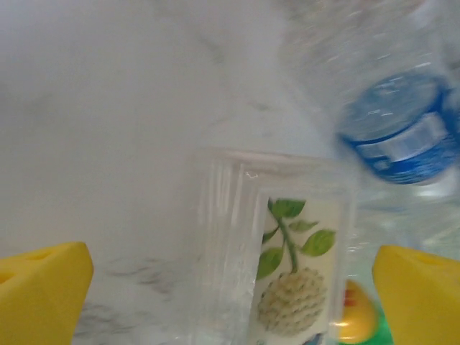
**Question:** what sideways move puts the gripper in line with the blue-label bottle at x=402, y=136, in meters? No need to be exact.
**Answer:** Right 0.10 m.

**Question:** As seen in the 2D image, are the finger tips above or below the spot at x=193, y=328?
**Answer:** Above.

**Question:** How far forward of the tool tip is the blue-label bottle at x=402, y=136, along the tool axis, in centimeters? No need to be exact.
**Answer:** Approximately 8 cm.

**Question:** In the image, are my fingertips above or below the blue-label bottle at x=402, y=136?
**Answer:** Below.

